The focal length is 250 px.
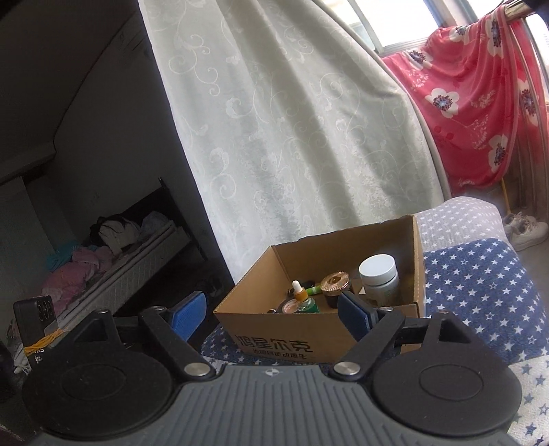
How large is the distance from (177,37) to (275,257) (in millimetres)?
682

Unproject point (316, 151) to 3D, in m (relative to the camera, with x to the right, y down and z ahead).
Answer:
(0.183, -0.344, 1.021)

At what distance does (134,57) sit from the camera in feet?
5.873

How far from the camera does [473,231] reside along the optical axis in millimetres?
407

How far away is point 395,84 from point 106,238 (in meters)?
2.649

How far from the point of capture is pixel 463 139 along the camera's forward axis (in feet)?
3.300

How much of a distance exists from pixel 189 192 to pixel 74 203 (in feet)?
7.526

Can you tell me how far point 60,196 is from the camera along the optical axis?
3064 mm

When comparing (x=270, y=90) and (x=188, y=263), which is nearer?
(x=270, y=90)

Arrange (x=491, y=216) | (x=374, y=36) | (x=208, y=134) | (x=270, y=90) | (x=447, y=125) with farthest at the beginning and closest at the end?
1. (x=374, y=36)
2. (x=447, y=125)
3. (x=270, y=90)
4. (x=208, y=134)
5. (x=491, y=216)

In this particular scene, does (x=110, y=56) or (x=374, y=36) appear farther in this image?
(x=110, y=56)

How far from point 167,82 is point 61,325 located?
1665 millimetres

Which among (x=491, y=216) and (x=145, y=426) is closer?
(x=145, y=426)

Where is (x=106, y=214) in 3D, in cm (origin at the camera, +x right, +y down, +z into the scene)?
(-214.6, -24.4, 280.5)

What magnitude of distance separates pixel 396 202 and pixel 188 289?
1672mm

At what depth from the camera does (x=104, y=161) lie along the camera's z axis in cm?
246.4

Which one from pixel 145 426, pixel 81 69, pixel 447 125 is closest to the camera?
pixel 145 426

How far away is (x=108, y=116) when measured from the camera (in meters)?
2.183

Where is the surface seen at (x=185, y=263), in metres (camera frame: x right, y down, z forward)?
(-0.886, 0.303, 2.499)

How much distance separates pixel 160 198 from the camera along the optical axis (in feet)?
7.740

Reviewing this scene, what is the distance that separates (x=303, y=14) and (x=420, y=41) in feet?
2.843

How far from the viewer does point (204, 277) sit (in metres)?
2.100

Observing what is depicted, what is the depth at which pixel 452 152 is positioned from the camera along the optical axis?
1.092 m
